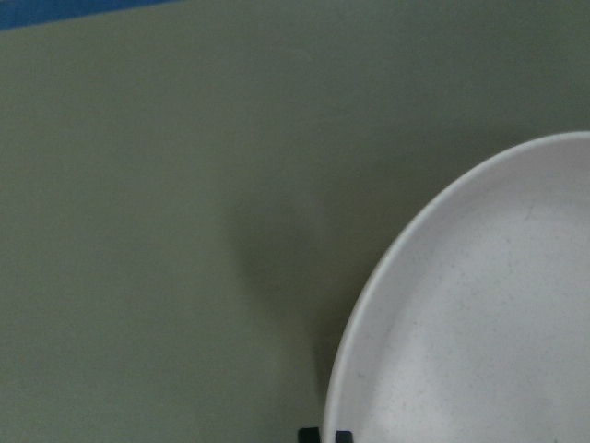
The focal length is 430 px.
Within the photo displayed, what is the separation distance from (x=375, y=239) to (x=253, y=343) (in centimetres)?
6.5

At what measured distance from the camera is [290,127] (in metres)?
0.171

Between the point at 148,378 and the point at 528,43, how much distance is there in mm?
214

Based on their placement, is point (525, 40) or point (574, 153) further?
point (525, 40)

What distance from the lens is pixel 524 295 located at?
17.9 centimetres

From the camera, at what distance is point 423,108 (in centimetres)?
18.2

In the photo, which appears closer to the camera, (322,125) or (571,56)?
(322,125)

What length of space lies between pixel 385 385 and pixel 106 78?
0.506 ft

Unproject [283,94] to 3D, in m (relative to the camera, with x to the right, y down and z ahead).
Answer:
(-0.005, -0.051, 0.170)

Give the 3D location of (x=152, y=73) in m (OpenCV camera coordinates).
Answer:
(-0.053, -0.056, 0.160)

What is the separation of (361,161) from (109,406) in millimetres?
135

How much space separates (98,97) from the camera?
0.156m

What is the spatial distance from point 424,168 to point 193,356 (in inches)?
4.77

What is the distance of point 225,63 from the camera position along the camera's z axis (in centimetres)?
16.5

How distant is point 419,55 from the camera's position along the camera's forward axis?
0.181 metres

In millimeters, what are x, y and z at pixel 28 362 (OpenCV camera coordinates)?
(-95, 49, 152)

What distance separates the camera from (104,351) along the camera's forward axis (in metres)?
0.158

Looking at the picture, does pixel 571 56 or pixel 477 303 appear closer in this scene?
pixel 477 303

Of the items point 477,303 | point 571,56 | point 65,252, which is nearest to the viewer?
point 65,252

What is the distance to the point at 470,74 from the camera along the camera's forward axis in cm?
18.6

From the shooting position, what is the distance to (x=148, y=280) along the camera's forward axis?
161 millimetres

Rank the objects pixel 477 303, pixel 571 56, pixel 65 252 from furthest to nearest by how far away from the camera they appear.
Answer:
pixel 571 56 > pixel 477 303 > pixel 65 252

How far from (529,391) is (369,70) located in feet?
0.489
